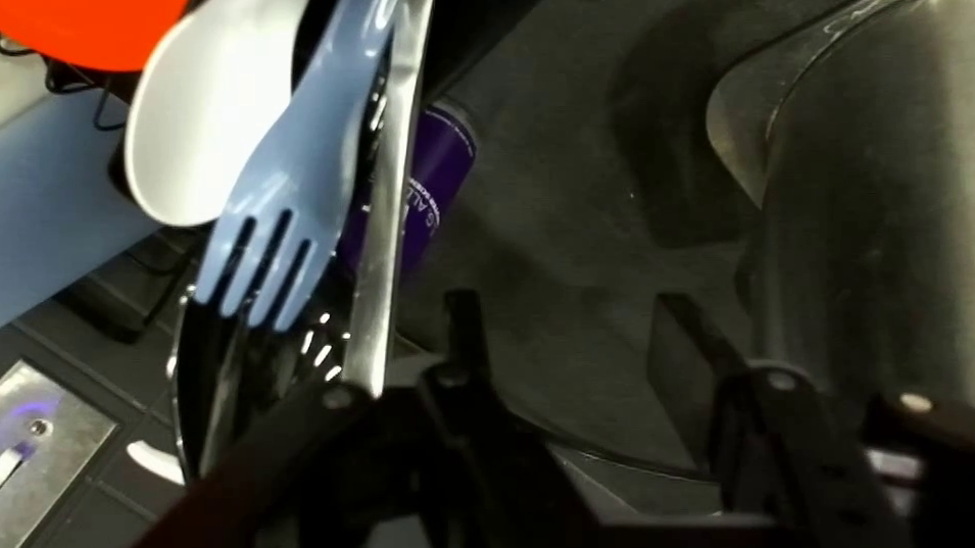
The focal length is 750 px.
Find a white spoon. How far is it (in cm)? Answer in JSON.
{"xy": [210, 101], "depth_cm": 16.9}
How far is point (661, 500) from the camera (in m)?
0.559
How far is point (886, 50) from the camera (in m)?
0.239
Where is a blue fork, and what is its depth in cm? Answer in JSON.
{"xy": [292, 193], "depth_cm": 17.3}
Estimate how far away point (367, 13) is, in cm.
17.8
